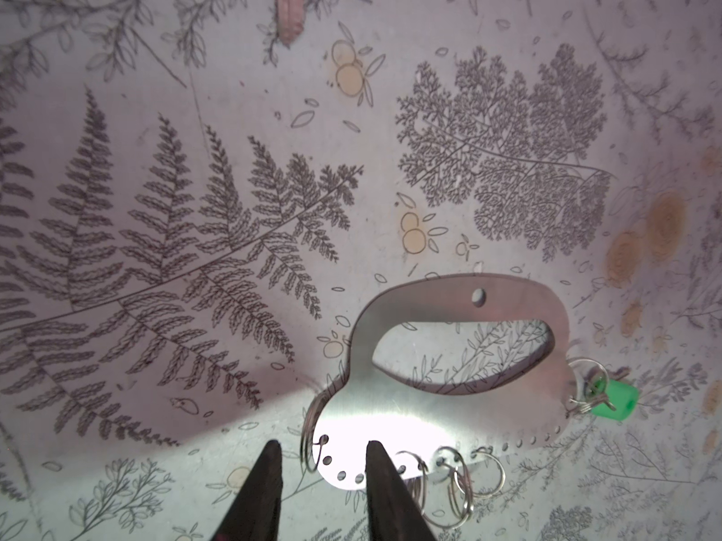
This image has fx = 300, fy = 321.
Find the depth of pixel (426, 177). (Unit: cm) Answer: 12.7 cm
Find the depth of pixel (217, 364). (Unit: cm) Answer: 9.7 cm
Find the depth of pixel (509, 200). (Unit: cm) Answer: 14.9 cm
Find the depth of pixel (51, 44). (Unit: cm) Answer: 7.1 cm
